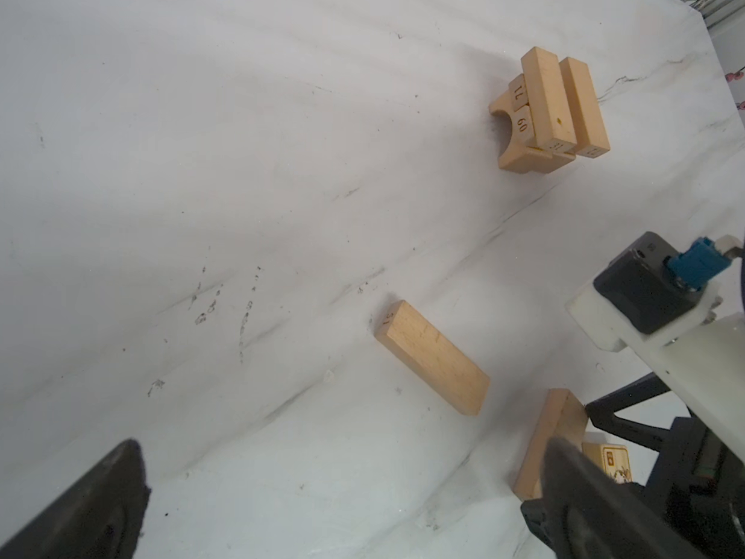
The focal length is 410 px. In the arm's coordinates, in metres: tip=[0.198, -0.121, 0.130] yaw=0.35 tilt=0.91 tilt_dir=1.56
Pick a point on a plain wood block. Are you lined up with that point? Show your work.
Plain wood block: pixel (574, 70)
Going straight down, the gripper lands at: (234, 430)
Offset right in the image ≈ 0.233 m
Offset up in the image ≈ 0.241 m
Image right, in the arm's axes = (cos(yaw), sin(yaw)) = (cos(0.35), sin(0.35)) = (0.939, 0.343)
Image up, in the arm's axes = (-sin(yaw), cos(yaw)) = (-0.343, 0.939)
Move = offset right × image right + offset up × image up = 0.233 × (0.939, 0.343) + 0.241 × (-0.343, 0.939) = (0.136, 0.306) m
Goal = tip + move = (0.198, -0.121) + (0.136, 0.306) = (0.334, 0.185) m
Distance to move = √(0.136² + 0.306²) = 0.335 m
Lined up (within 0.02 m)? 0.335 ≥ 0.02, so no
